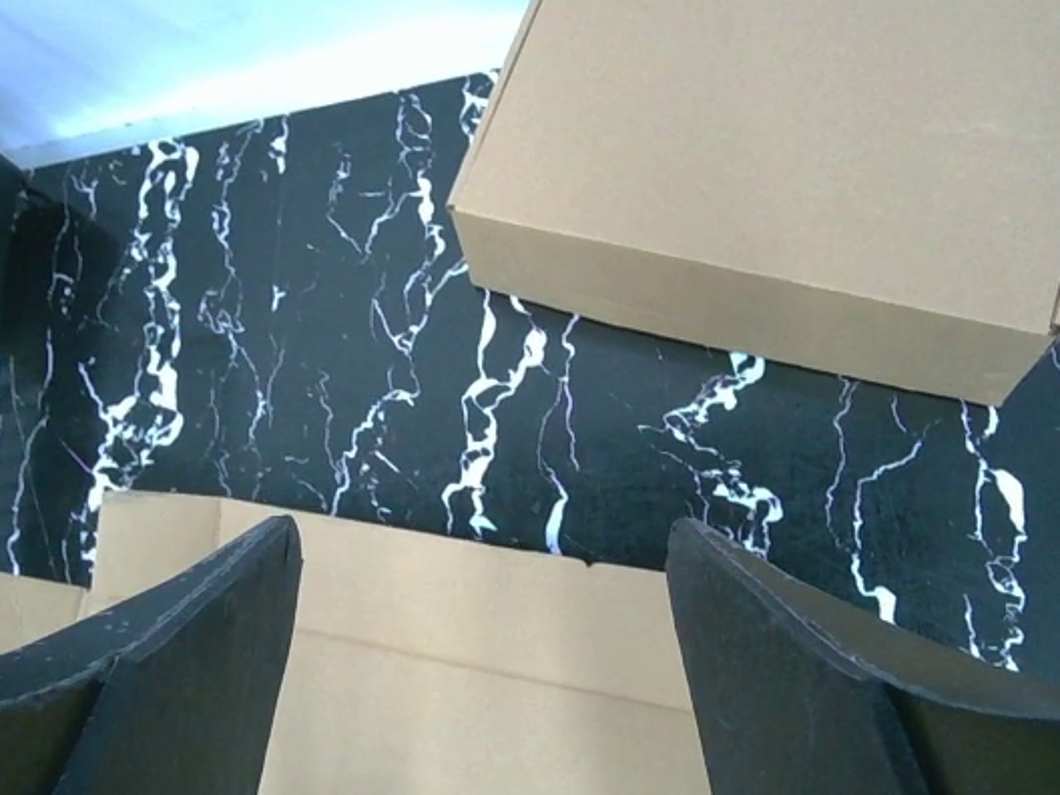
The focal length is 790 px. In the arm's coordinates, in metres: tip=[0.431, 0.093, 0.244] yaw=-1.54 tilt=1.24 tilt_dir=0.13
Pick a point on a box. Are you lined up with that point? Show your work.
Box: pixel (824, 157)
Where the gripper would land if lowered vertically: (615, 645)
Offset right in the image ≈ 0.107 m
Offset up in the image ≈ 0.192 m
Image right, in the arm's axes = (cos(yaw), sin(yaw)) = (cos(-1.54), sin(-1.54)) = (0.031, -1.000)
Image up, in the arm's axes = (-sin(yaw), cos(yaw)) = (1.000, 0.031)
Move = offset right * image right + offset up * image up = 0.107 * (0.031, -1.000) + 0.192 * (1.000, 0.031) = (0.195, -0.101) m
Target = tip + move = (0.431, 0.093) + (0.195, -0.101) = (0.626, -0.008) m
Distance to move = sqrt(0.195^2 + (-0.101)^2) = 0.220 m
Lined up (within 0.02 m)? 0.220 >= 0.02, so no
